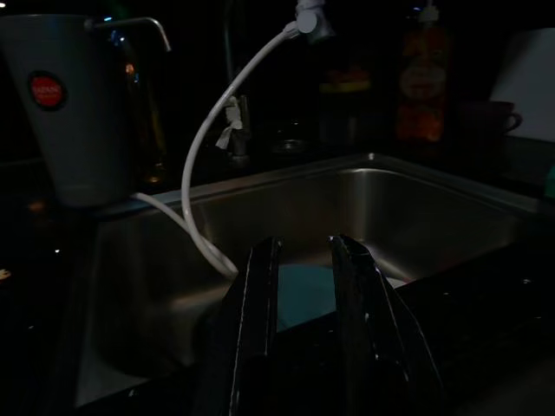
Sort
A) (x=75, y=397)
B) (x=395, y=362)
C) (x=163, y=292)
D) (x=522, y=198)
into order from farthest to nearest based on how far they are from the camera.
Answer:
(x=163, y=292), (x=522, y=198), (x=75, y=397), (x=395, y=362)

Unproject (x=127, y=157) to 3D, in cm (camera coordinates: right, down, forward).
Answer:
(-23.2, -7.4, 52.7)

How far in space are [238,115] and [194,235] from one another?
0.254 meters

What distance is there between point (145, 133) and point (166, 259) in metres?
0.210

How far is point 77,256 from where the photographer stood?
39.2cm

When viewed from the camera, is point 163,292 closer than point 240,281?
No

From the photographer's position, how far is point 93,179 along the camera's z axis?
19.24 inches

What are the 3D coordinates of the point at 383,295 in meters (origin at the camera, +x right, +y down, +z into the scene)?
(0.023, 0.020, 0.077)

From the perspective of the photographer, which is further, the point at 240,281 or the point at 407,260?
the point at 407,260

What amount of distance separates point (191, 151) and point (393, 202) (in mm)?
387

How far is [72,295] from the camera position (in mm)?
324

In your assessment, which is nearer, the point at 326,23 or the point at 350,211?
the point at 326,23

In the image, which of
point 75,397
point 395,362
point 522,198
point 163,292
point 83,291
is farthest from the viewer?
point 163,292

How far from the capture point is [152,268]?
0.568 meters

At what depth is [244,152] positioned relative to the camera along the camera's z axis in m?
0.664

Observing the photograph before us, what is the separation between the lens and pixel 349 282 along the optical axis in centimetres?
8.4

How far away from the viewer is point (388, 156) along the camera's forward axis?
691mm

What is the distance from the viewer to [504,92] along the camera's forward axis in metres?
0.715

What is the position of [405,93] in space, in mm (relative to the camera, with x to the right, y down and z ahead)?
(247, -223, 687)

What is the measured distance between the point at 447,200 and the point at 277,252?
1.750 ft

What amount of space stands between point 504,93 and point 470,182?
31.0cm

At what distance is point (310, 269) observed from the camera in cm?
61.0
